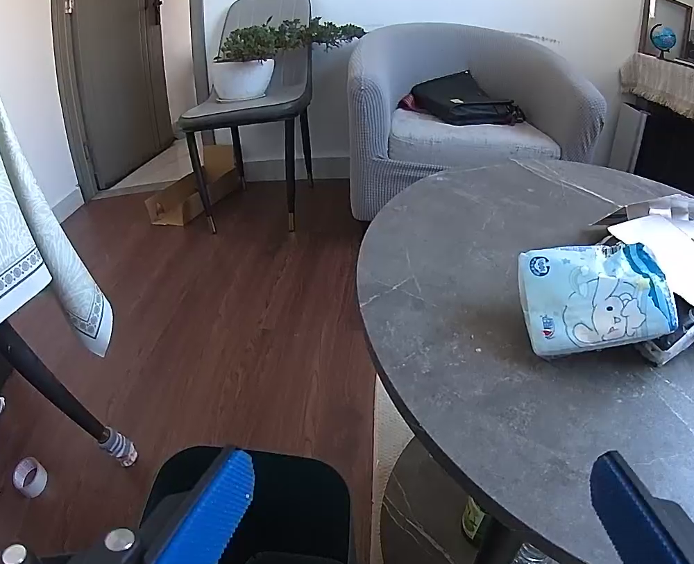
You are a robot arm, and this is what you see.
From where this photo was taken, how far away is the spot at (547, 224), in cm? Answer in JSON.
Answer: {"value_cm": 30.5}
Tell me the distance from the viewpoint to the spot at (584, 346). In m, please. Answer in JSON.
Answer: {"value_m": 0.170}
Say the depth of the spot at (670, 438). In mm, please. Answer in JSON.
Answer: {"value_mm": 139}
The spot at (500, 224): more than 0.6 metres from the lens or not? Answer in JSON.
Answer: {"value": false}
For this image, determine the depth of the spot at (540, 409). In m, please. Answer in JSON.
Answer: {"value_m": 0.163}
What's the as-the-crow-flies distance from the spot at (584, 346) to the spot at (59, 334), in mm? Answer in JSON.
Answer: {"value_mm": 1349}
